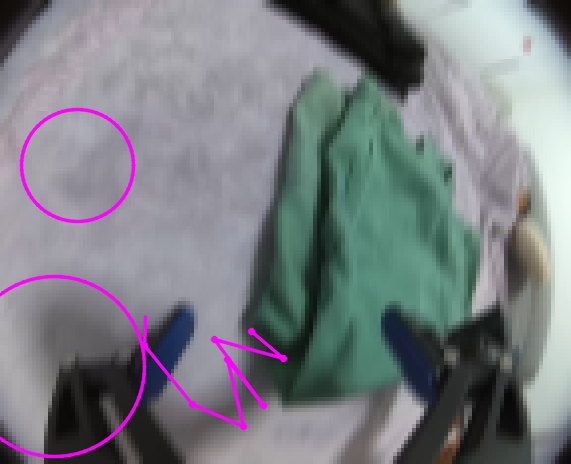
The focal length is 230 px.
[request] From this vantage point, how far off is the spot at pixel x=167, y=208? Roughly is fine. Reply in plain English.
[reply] I'd say 0.12 m.
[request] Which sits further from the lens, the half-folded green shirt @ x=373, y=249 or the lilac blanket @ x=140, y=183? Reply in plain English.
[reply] The half-folded green shirt is further.
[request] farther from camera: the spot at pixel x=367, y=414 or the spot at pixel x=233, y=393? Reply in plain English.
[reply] It's the spot at pixel x=367, y=414.
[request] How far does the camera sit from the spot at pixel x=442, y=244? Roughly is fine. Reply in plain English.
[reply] Maybe 0.25 m.
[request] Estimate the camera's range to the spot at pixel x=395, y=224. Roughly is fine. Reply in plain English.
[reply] Around 0.21 m.
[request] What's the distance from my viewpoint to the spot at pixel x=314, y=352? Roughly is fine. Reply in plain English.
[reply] Roughly 0.12 m.
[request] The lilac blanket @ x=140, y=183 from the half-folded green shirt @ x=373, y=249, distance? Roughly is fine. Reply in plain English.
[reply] Straight line: 0.19 m.
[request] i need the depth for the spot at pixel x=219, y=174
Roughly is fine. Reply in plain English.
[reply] Approximately 0.14 m.
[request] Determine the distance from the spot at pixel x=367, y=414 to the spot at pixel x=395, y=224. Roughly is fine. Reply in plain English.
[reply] Around 0.22 m.
